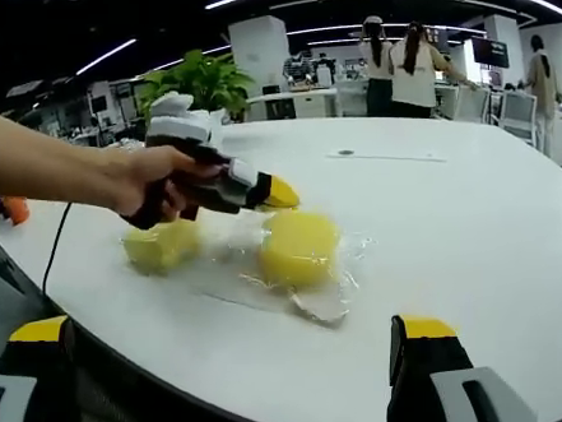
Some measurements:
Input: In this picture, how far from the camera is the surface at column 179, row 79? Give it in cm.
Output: 66.7 centimetres
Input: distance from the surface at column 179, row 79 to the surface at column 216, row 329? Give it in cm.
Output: 70.1 centimetres
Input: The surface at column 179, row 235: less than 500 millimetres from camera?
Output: yes
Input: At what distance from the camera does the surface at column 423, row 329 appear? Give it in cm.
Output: 9.0 centimetres
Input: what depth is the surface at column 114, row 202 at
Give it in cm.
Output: 20.3 centimetres
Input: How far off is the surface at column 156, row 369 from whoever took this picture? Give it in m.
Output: 0.176 metres
